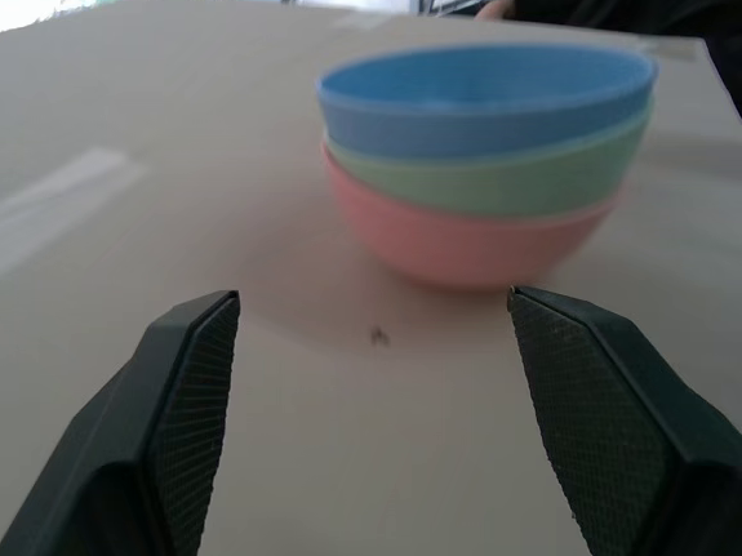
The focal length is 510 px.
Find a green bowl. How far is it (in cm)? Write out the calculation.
Position in the image: (484, 169)
Edges: (363, 182), (631, 158)
Apparent size = sqrt((631 - 363)**2 + (182 - 158)**2) = 269 px
Real size ~ 10.6 cm
Depth = focal length * real size / apparent size = 510 * 10.6 / 269 = 20.1 cm
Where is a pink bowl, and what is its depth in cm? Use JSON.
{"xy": [465, 235], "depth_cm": 20.2}
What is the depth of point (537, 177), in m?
0.185
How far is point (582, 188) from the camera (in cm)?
19.2
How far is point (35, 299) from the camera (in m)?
0.243
